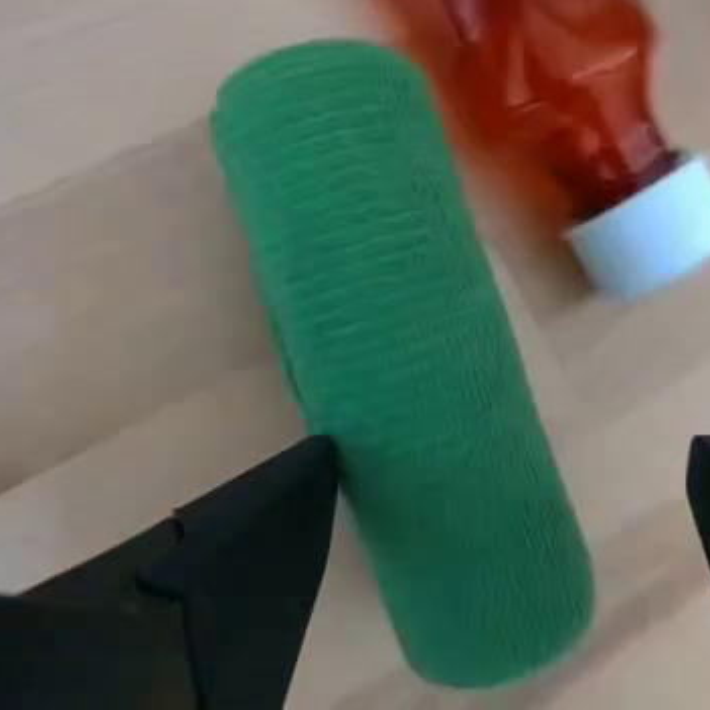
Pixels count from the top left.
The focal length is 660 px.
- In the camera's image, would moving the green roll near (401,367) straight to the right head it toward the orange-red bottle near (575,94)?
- Yes.
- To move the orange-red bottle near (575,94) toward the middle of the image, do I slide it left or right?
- Left.
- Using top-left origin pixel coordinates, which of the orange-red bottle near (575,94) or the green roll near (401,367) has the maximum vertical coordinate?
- The green roll.
